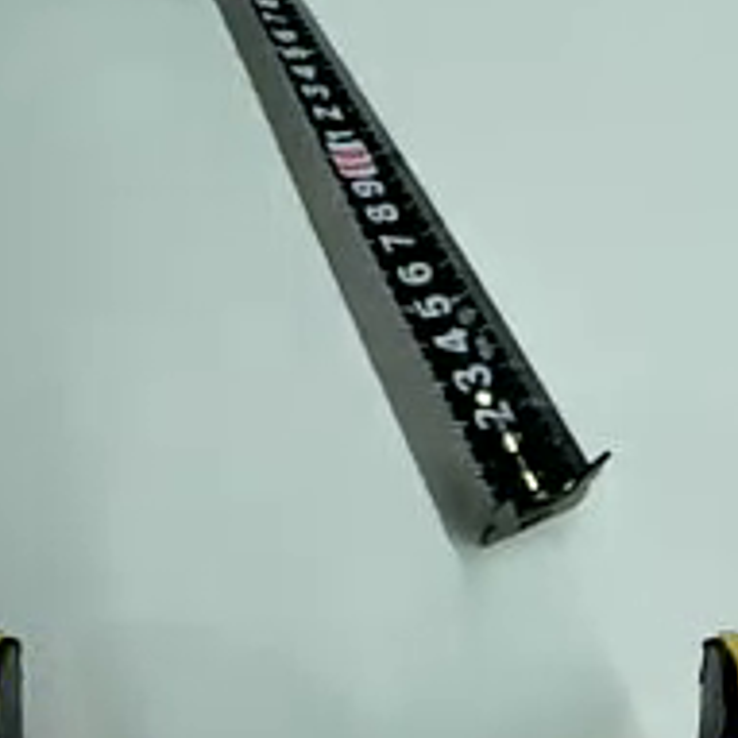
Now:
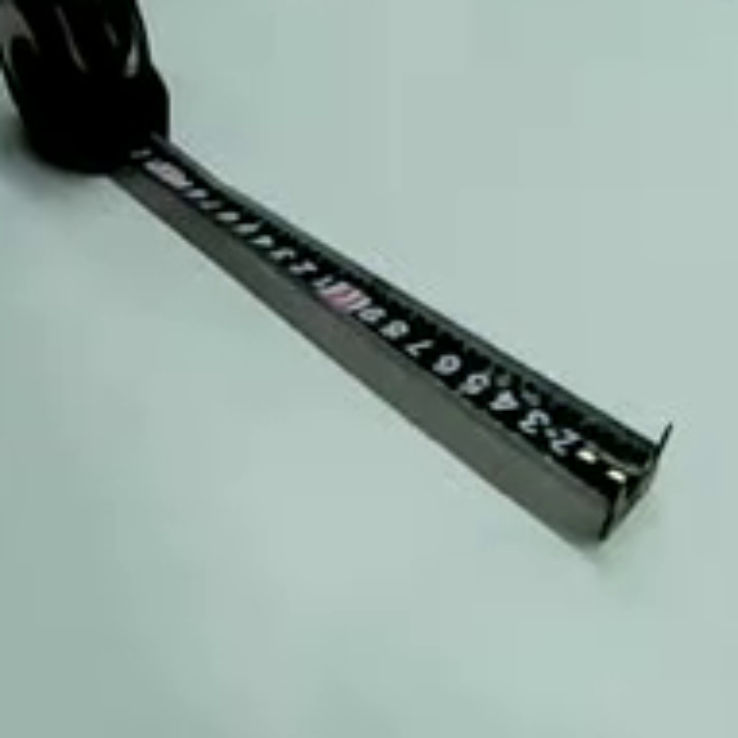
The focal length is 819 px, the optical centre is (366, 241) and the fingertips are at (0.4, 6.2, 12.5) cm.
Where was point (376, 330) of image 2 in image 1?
[361, 207]
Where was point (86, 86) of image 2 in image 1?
out of view
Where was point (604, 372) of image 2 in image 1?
[580, 347]
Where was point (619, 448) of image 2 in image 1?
[547, 450]
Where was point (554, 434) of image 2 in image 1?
[486, 402]
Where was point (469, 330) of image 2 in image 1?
[456, 243]
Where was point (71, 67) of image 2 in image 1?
out of view
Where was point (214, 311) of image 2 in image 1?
[231, 132]
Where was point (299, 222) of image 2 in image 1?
[350, 63]
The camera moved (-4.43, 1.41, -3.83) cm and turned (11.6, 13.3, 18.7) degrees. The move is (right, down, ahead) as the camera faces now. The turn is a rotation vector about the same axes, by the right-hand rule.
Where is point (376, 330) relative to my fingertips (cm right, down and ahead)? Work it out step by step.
Same point in image 1: (361, 207)
Lens distortion: small
Without the rotation = (361, 207) rotated by (-11.6, -13.3, -18.7) degrees = (185, 409)
Parallax in x = 185 - 376 = -191 px
Pixels from centre = 185 - 366 = -181 px
Depth = (focal length · move right - pixels from centre · move ahead) / parallax = (819 · (-4.43) - (-181) · (-3.83)) / (-191) = (-3628.17 - 693.23) / (-191) = -4321.4 / (-191) = 22.6 cm
Right of the camera = (x - centre x) · depth / focal length = (376 - 366) · 22.6 / 819 = 0.3 cm
Down from the camera = (y - centre y) · depth / focal length = (330 - 241) · 22.6 / 819 = 2.5 cm
Offset = (right, down, depth) - fingertips = (0.3, 2.5, 22.6) - (0.4, 6.2, 12.5) = (-0.1, -3.7, 10.1) cm
Between the fingers? no
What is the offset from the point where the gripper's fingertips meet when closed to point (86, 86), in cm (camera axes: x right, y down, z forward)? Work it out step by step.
Same point in image 1: out of view, so can't triangulate
Estimated depth ≈ 29.5 cm
Right of the camera ≈ -10.6 cm
Down from the camera ≈ -5.9 cm
Offset = (right, down, depth) - fingertips = (-10.6, -5.9, 29.5) - (0.4, 6.2, 12.5) = (-11.0, -12.1, 17.0) cm
Between the fingers? no
